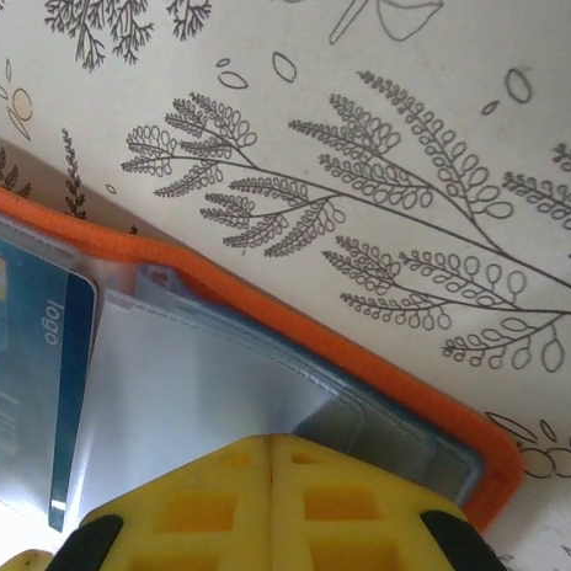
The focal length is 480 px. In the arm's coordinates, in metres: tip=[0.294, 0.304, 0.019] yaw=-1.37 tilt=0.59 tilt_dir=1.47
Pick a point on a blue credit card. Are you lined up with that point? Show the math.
Blue credit card: at (3, 318)
Going straight down, the gripper lands at: (287, 440)
Error right in the image ≈ -0.062 m
Error up in the image ≈ 0.022 m
Image right, in the arm's axes = (cos(yaw), sin(yaw)) = (cos(-1.37), sin(-1.37)) = (0.199, -0.980)
Image up, in the arm's axes = (-sin(yaw), cos(yaw)) = (0.980, 0.199)
Move = error right × image right + error up × image up = -0.062 × (0.199, -0.980) + 0.022 × (0.980, 0.199) = (0.009, 0.065) m
Goal = tip + move = (0.294, 0.304) + (0.009, 0.065) = (0.303, 0.369) m
Distance to move = √(0.009² + 0.065²) = 0.066 m
Lined up (within 0.02 m)? 0.066 ≥ 0.02, so no
